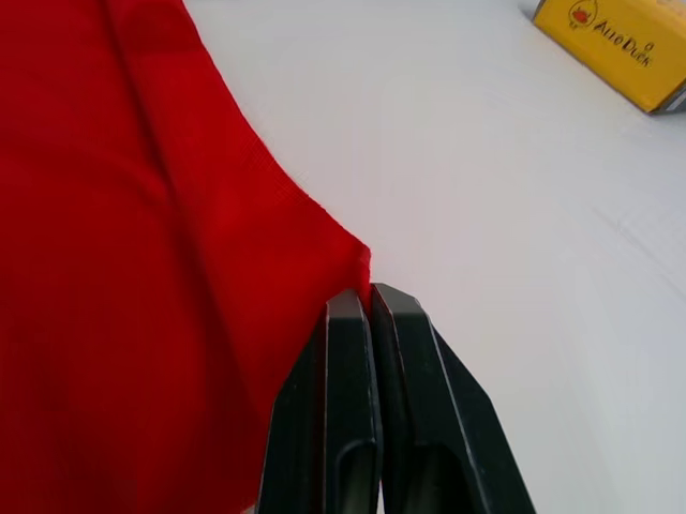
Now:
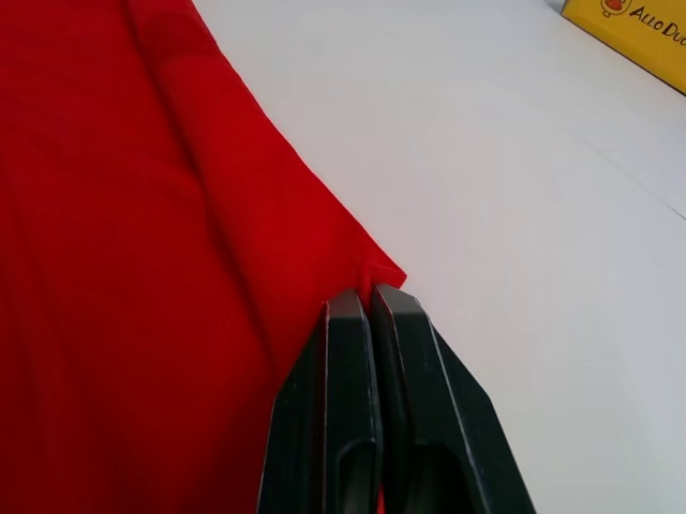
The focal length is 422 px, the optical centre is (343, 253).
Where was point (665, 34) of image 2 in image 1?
[624, 49]
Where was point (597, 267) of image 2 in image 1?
[529, 267]
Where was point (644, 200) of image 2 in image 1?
[583, 207]
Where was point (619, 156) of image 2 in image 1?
[566, 165]
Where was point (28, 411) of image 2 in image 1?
out of view
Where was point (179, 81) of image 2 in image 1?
[148, 79]
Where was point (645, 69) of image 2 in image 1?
[605, 80]
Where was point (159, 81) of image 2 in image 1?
[129, 77]
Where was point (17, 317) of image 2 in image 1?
out of view
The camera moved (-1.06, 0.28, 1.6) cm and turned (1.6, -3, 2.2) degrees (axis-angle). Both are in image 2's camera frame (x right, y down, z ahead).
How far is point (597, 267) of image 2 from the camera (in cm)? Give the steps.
Match in image 1: (529, 267)
Lens distortion: small
With the camera's turn undone = (529, 267) rotated by (-1.6, 3, -2.2) degrees = (557, 272)
Parallax in x = 557 − 597 = -40 px
Pixels from centre = 557 − 343 = 214 px
Depth = (focal length × move right − pixels from centre × move ahead) / parallax = (422 × (-1.06) − 214 × 1.6) / (-40) = (-447.32 − 342.4) / (-40) = -789.72 / (-40) = 19.7 cm
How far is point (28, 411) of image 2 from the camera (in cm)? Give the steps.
Match in image 1: out of view, so can't triangulate
Depth ≈ 9.2 cm
